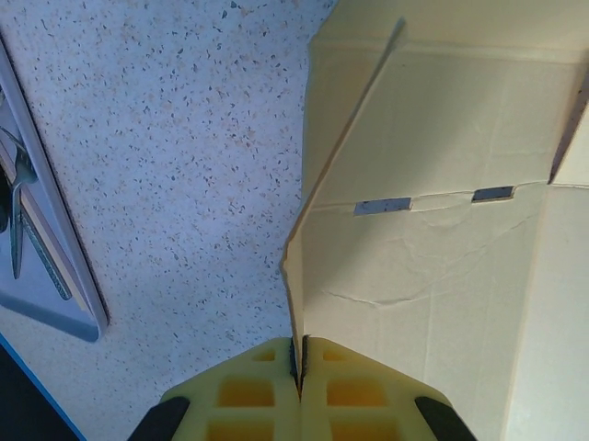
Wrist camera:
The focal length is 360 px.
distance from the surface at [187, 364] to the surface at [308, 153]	24 centimetres
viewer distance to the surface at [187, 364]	32 centimetres
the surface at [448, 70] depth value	13 centimetres
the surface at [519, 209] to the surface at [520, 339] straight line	7 centimetres
